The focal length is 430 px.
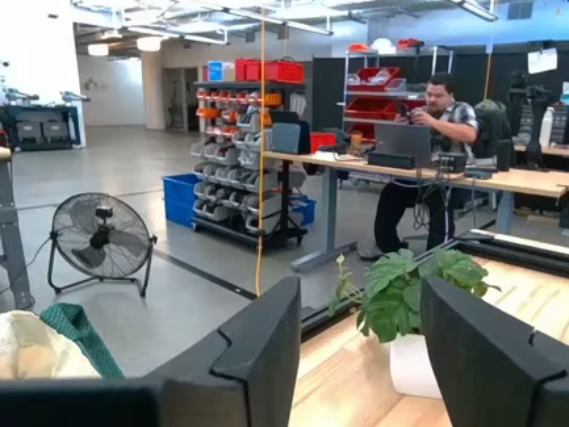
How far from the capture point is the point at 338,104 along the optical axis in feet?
19.245

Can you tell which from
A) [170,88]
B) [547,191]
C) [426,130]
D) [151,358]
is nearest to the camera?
[547,191]

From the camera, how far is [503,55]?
15.375 ft

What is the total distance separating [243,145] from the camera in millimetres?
3151

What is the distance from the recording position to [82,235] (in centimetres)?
274.1

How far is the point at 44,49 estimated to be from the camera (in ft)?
18.256

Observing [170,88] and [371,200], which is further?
[170,88]

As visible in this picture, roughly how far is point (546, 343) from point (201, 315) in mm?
2479

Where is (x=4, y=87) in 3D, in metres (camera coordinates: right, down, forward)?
(-3.378, -1.528, 5.523)

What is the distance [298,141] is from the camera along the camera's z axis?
282.2cm

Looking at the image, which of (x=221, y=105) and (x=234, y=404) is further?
(x=221, y=105)

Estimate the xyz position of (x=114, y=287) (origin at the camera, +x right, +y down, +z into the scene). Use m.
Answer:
(-1.064, 0.468, 2.788)

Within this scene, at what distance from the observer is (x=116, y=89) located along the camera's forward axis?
5.907m

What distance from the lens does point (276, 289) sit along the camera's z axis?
97 mm

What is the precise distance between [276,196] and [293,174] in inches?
9.44

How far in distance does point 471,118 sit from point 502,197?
0.477 metres

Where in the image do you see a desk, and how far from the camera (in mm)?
[506,181], 2056 mm

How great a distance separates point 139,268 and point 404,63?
419.5 cm
